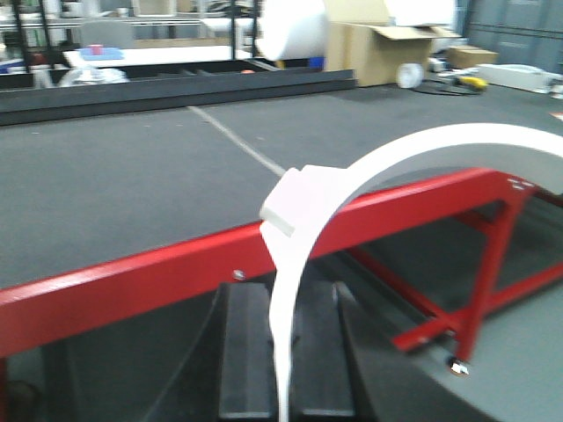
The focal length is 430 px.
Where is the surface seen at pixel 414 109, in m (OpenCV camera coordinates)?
(0.428, -0.282, 1.405)

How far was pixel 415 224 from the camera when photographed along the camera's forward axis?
0.892m

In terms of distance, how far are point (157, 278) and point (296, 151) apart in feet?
1.614

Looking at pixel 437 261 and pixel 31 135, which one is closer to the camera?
pixel 31 135

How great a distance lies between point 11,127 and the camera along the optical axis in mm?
1147

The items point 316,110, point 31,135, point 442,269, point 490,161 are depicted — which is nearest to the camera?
point 490,161

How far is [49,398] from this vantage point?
1971 millimetres

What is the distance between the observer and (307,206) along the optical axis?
13.9 centimetres

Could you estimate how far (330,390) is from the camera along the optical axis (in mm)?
78

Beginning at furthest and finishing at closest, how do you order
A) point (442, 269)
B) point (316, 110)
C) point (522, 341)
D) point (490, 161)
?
point (442, 269) > point (522, 341) > point (316, 110) > point (490, 161)

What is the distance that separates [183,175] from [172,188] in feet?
0.187

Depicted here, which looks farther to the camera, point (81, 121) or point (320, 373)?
point (81, 121)

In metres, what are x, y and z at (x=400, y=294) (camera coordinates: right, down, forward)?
(0.697, 0.571, 2.562)

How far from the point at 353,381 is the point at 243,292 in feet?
0.124

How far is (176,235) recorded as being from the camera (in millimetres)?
699

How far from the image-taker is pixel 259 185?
86.9 cm

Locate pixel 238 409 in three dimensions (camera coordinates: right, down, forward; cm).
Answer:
(-0.7, 3.6, 7.4)

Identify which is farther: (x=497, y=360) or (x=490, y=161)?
(x=497, y=360)

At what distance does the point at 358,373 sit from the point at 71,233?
71.9 cm

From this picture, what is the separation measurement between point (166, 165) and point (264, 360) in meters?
0.890

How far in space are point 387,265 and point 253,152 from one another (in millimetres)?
2192

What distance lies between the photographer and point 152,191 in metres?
0.835

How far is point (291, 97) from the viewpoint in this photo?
4.994ft
